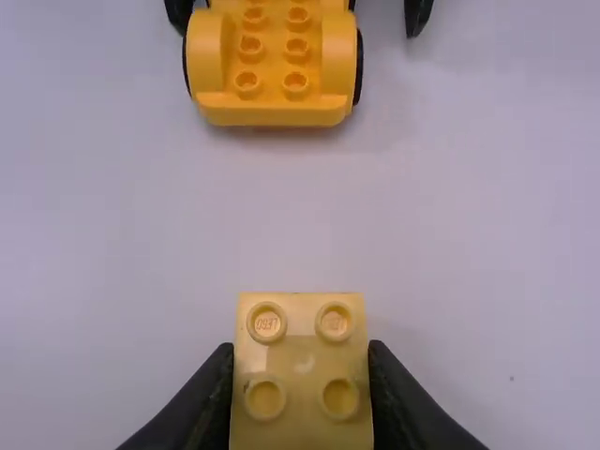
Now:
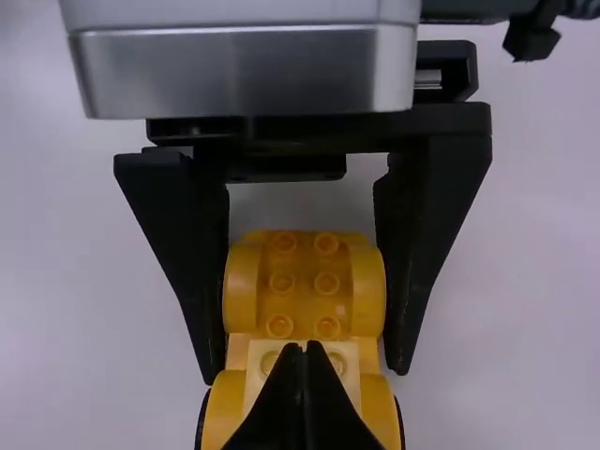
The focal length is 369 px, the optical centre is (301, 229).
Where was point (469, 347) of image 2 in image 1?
[546, 93]
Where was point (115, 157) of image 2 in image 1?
moved
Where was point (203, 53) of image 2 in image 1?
out of view
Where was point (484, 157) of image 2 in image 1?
moved
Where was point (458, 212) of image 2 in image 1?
moved
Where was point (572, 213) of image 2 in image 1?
out of view
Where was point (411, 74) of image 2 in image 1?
out of view
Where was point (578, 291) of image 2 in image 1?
out of view
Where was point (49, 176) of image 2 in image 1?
out of view
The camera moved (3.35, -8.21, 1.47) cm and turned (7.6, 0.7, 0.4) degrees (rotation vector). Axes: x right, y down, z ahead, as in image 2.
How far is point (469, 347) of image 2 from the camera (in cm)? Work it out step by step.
Match in image 1: (546, 93)
Lens distortion: small
Corrected for the turn = (546, 93) rotated by (-7.6, -0.7, -0.4) degrees = (530, 146)
Shift in y = 146 - 347 = -201 px
Pixels from centre = 146 - 229 = -83 px
Depth = (focal length * move down - pixels from centre * move ahead) / shift = (369 * (-8.21) - (-83) * 1.47) / (-201) = (-3029.49 - (-122.01)) / (-201) = -2907.48 / (-201) = 14.5 cm
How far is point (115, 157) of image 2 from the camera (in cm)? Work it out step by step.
Match in image 1: it moved, so can't triangulate
Depth: about 9.7 cm
